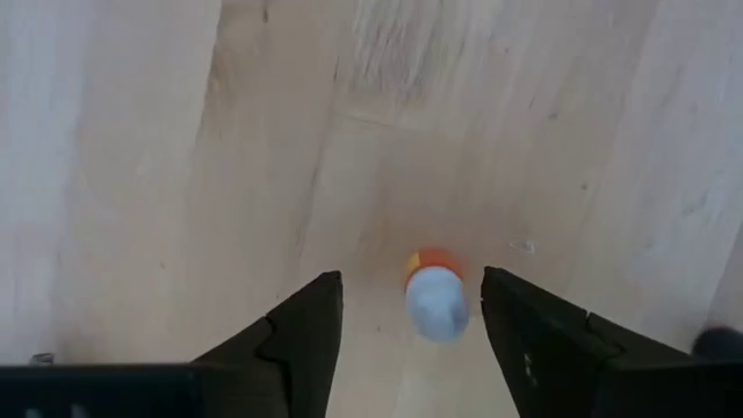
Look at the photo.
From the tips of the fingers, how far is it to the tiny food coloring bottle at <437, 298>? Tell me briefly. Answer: The distance from the fingertips to the tiny food coloring bottle at <437, 298> is 0.7 in.
